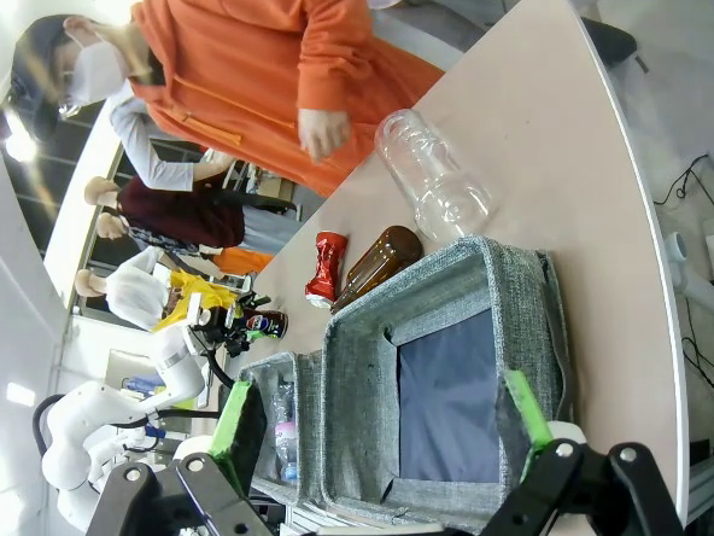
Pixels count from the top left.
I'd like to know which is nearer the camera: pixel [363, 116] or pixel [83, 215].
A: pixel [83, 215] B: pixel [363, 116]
B
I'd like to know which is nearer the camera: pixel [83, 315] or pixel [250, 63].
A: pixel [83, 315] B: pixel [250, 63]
B
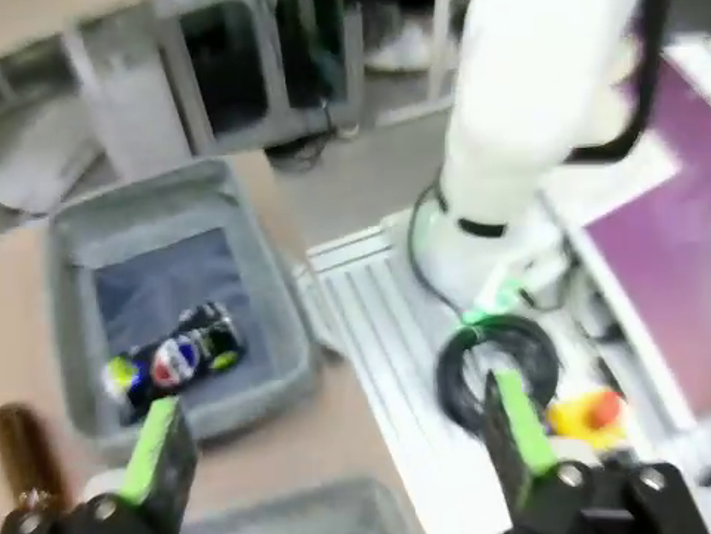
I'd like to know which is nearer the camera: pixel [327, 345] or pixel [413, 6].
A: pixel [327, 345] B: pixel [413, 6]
A
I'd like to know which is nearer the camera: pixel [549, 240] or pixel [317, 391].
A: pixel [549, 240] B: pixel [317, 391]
B
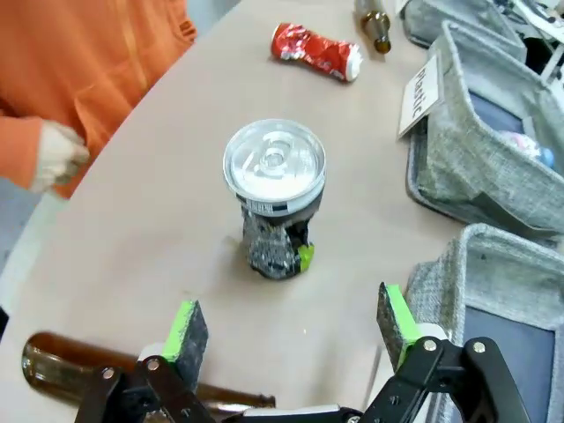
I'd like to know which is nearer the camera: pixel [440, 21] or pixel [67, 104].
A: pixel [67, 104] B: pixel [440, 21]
A
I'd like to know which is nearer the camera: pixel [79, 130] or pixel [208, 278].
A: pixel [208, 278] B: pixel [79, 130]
A
